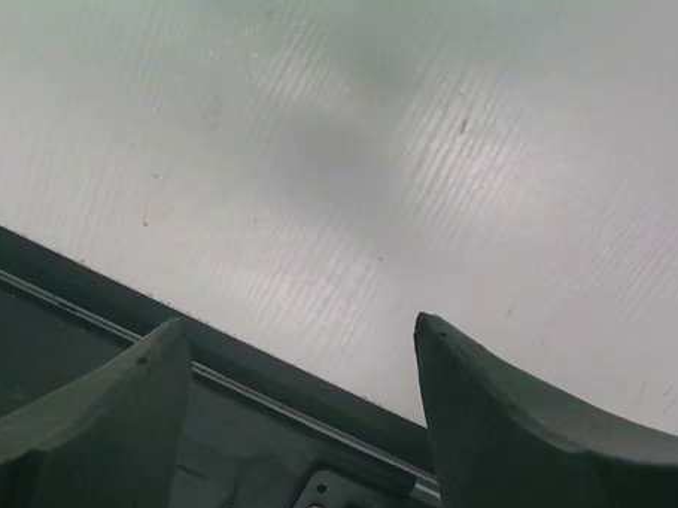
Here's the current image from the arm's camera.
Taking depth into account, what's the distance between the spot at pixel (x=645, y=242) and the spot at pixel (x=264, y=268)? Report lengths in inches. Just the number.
8
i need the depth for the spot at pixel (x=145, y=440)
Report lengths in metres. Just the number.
0.10
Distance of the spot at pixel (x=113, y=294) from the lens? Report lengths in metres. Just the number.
0.34
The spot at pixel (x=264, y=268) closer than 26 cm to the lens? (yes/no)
No.
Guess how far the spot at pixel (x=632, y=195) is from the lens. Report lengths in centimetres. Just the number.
31
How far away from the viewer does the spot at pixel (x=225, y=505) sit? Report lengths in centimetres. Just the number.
38
